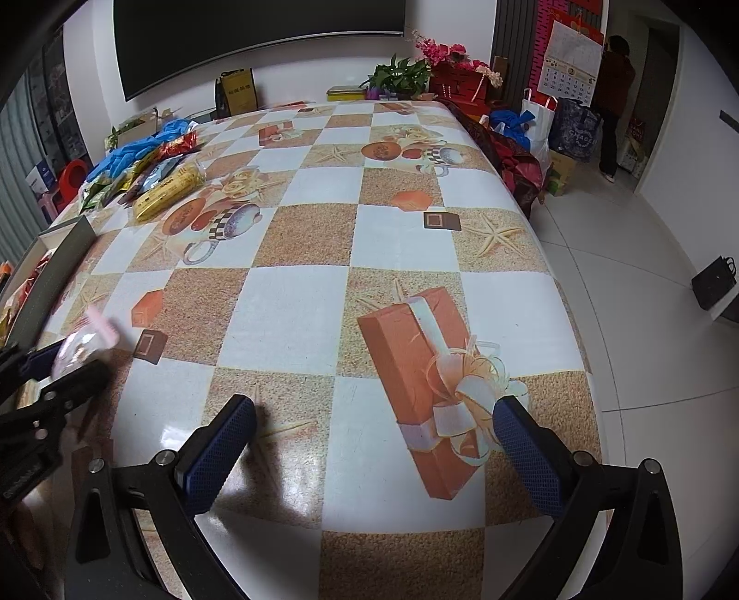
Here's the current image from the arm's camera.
[request] From the camera, how far is the surface at (461, 274)?
[reply] Close to 155 mm.
[request] What distance is the surface at (157, 350) from the camera at?
[reply] Looks like 127 mm.
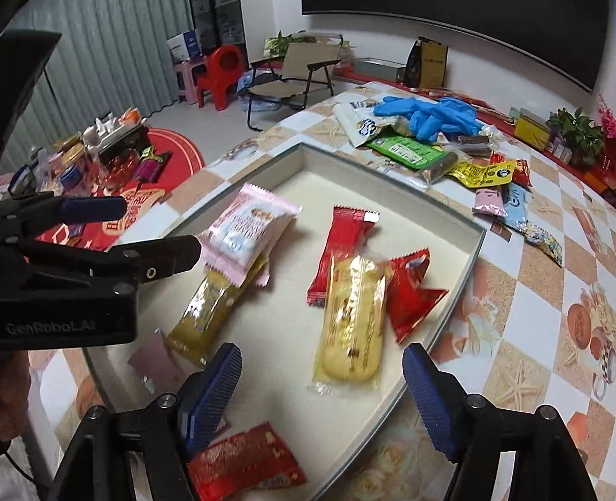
[request] From the camera, how far is the surface at (143, 198)?
[reply] Close to 430 mm.
[request] What distance is the surface at (273, 101) from the camera at?
[reply] Looks like 1288 mm.
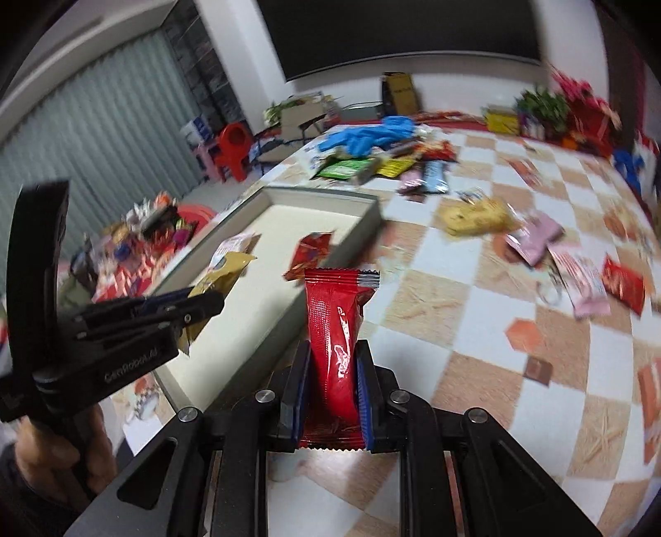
[request] From the camera, how far is the surface at (430, 215)?
[reply] Close to 272 mm.
[request] What distance is the surface at (460, 289) from the camera at?
[reply] Looks like 200 mm.
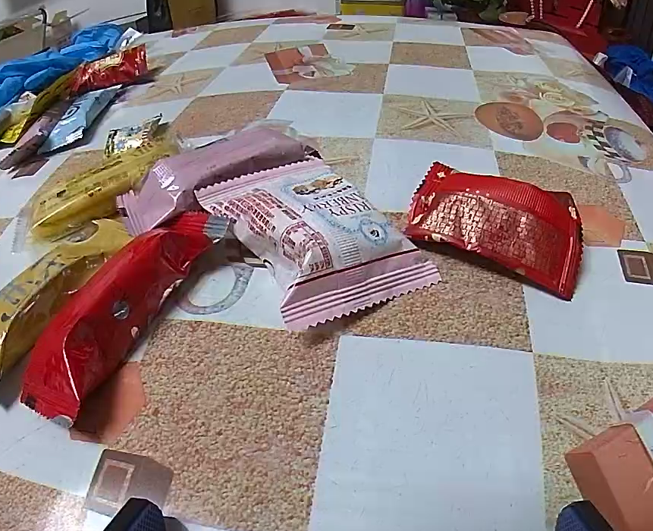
[request] From the camera, how far is the surface at (306, 394)?
[reply] Close to 130 mm.
[request] What distance is the surface at (143, 371) from the camera at?
[reply] Looks like 138 mm.
